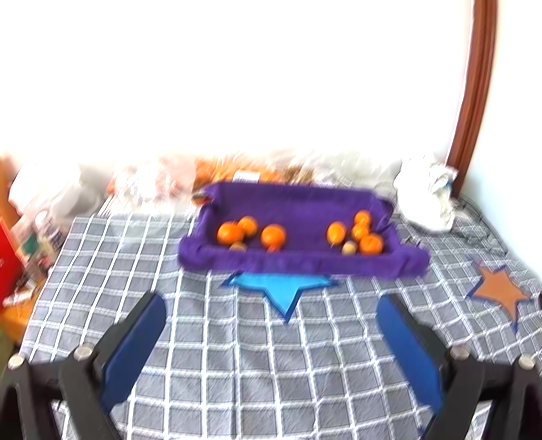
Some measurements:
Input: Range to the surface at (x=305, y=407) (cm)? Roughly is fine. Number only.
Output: 24
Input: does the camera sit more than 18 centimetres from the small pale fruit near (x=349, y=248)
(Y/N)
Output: Y
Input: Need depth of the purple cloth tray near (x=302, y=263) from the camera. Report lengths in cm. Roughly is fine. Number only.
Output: 40
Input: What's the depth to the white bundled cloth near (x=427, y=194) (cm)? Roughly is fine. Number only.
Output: 50
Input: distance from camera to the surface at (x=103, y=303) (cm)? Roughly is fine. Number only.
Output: 33
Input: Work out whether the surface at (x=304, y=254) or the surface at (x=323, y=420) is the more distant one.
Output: surface at (x=304, y=254)
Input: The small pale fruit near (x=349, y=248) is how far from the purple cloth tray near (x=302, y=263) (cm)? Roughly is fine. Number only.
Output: 9
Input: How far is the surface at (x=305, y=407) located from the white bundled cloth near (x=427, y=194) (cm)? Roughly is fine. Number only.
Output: 46
